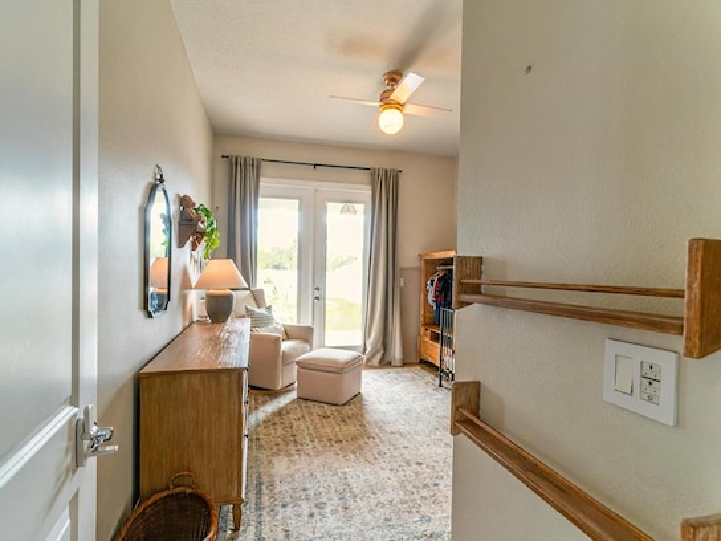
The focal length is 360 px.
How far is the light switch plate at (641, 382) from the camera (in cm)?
61.1
